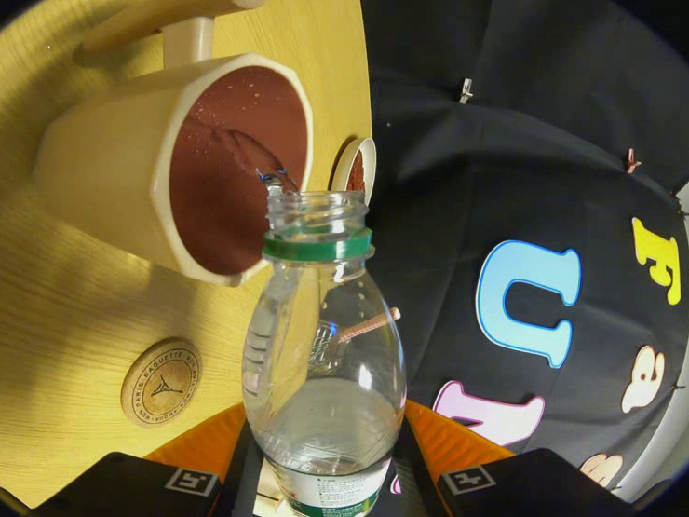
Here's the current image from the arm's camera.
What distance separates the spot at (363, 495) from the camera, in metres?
0.099 m
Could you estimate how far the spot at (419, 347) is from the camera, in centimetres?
59.8 cm
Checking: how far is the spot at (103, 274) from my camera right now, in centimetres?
12.6 cm
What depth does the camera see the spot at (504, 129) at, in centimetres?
78.8 cm
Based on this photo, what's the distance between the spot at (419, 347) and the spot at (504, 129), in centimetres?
79.2 cm
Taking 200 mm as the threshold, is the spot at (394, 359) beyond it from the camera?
no
